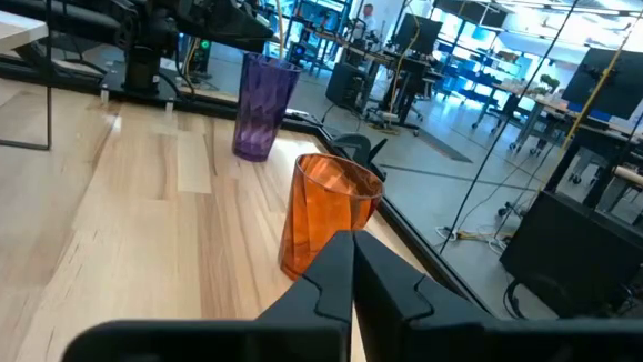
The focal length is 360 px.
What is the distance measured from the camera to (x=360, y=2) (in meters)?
4.457

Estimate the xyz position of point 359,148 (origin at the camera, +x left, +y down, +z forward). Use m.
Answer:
(-0.082, -0.071, 0.777)

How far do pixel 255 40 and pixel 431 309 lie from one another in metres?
0.552

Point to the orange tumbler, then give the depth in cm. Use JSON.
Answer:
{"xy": [327, 215], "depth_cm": 32.0}

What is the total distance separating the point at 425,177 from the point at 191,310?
11.612ft

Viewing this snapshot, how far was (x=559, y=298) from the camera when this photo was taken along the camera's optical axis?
2109mm

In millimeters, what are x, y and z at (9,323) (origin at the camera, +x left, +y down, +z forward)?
(207, 95, 236)

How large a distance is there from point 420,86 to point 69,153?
425.3cm

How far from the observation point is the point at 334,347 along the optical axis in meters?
0.035

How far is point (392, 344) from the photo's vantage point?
6.7cm

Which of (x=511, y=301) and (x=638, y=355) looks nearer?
(x=638, y=355)

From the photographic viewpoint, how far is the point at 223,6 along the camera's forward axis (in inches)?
20.50

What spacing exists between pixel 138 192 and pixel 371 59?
13.900 feet

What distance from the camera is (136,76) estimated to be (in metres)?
0.656

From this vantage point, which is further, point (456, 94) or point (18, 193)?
point (456, 94)

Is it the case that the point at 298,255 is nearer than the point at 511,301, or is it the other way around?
the point at 298,255

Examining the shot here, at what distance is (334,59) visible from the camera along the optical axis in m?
4.941

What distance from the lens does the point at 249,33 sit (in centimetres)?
53.9
